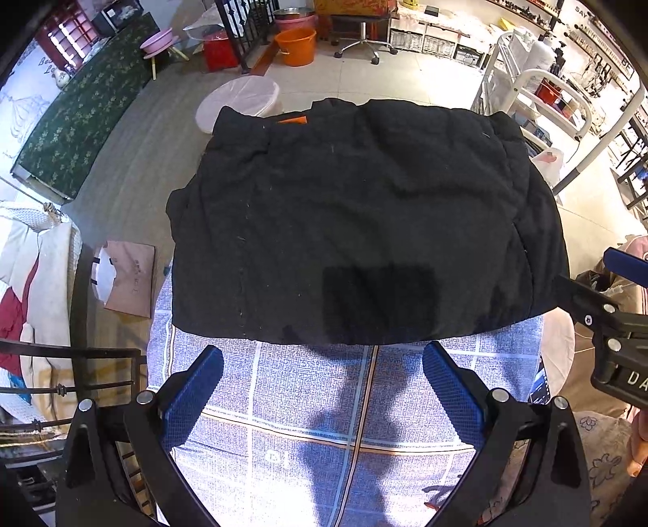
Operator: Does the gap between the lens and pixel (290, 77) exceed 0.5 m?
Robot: yes
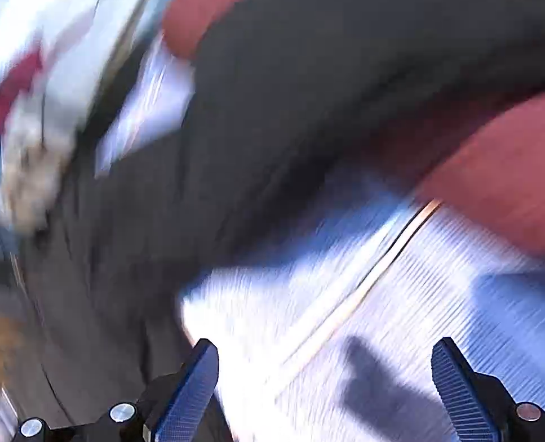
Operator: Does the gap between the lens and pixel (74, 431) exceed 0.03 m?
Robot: yes
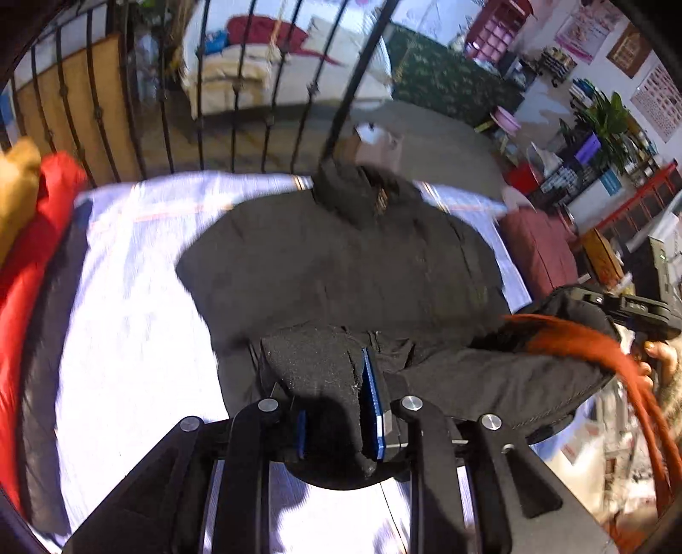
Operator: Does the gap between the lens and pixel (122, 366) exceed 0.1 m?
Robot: yes
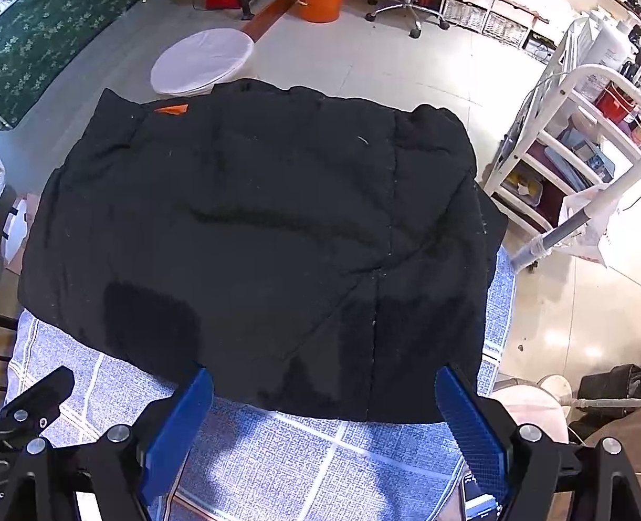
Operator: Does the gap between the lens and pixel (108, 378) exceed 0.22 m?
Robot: yes
